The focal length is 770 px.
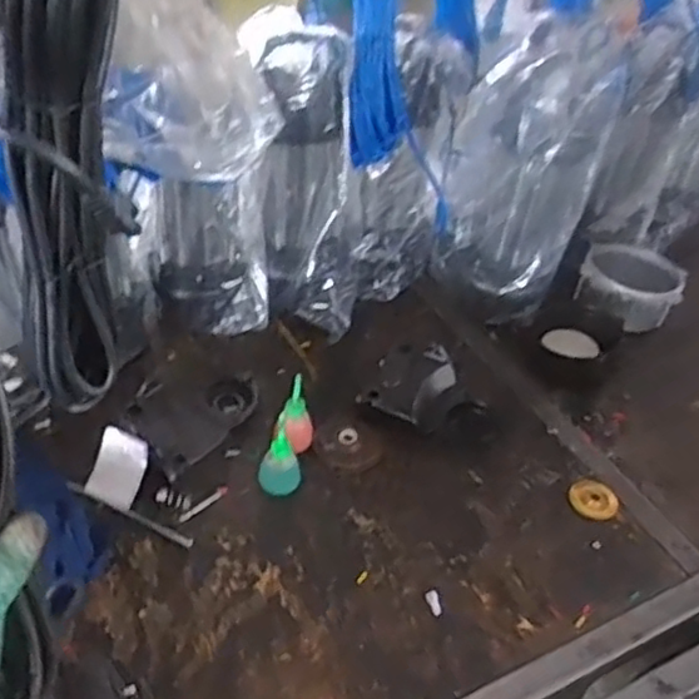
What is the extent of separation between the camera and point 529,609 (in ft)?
2.753

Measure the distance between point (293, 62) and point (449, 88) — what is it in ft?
0.794

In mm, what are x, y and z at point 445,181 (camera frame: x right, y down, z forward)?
(151, -267, 1254)

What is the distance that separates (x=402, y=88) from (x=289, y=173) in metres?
0.188

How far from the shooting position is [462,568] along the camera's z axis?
0.878 metres

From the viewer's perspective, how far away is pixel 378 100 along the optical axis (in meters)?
1.019

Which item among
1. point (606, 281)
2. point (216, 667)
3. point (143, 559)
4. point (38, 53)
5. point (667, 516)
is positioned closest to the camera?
point (38, 53)

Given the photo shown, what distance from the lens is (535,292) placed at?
3.829ft

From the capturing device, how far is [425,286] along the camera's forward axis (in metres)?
1.258

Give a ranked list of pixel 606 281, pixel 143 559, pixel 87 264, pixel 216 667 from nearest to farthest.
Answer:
pixel 87 264 < pixel 216 667 < pixel 143 559 < pixel 606 281

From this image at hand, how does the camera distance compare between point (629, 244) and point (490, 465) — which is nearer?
point (490, 465)

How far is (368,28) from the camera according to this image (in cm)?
98.1

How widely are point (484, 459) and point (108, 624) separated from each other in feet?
1.680

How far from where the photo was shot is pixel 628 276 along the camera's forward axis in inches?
49.01

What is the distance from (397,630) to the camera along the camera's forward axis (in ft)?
2.651

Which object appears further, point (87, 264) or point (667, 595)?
point (667, 595)

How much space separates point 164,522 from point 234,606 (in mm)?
138

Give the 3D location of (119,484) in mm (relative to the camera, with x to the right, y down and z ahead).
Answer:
(-279, 164, 907)

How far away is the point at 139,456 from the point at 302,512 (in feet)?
0.678

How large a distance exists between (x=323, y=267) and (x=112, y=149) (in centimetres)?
47.9

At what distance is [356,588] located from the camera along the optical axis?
0.843 metres

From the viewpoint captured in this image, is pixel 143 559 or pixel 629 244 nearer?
pixel 143 559

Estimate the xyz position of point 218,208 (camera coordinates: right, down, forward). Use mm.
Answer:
(-175, -184, 1021)
